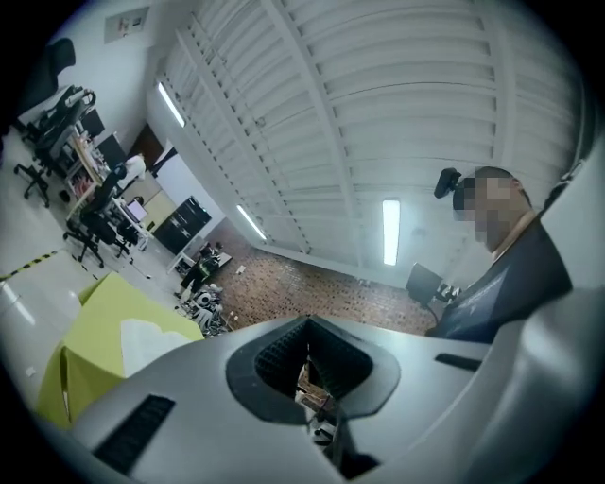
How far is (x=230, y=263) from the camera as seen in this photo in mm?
4269

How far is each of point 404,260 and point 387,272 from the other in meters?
0.380

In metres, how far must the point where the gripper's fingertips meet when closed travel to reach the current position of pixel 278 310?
2.811

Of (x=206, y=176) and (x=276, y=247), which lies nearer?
(x=206, y=176)

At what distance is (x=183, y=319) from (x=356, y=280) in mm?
2428

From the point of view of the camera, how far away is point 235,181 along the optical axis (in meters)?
2.828

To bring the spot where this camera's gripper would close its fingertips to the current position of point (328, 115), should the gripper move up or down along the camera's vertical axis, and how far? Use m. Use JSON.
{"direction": "up", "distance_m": 1.208}

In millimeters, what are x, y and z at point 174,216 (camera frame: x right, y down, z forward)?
(-6416, -1342, 5551)

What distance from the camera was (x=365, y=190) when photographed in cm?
158.0

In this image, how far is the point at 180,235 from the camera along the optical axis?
5.903 metres

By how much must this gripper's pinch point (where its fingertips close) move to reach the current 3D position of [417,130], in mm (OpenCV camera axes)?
(951, -1023, 730)

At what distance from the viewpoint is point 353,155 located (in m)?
1.342

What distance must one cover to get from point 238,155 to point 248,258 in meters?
2.828

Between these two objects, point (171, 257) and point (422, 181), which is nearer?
point (422, 181)

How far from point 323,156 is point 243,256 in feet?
12.261

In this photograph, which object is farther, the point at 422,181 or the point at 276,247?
the point at 276,247

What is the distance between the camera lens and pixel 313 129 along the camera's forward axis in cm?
131.2

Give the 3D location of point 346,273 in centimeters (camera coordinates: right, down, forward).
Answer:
(77.4, 55.3, 259.3)

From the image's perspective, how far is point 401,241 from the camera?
5.969 feet

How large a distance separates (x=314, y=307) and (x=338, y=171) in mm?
2129

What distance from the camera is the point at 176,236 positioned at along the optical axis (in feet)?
18.877

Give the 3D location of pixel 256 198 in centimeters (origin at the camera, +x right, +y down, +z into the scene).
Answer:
(-103.6, -97.1, 291.1)

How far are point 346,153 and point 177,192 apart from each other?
25.304ft

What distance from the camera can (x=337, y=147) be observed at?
1.226 metres

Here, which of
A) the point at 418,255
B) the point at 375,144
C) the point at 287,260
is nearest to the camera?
the point at 375,144

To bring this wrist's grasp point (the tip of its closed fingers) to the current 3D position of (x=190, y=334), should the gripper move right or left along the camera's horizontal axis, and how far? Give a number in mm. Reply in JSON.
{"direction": "left", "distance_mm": 567}

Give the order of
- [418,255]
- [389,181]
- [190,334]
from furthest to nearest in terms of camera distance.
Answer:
[418,255] → [389,181] → [190,334]
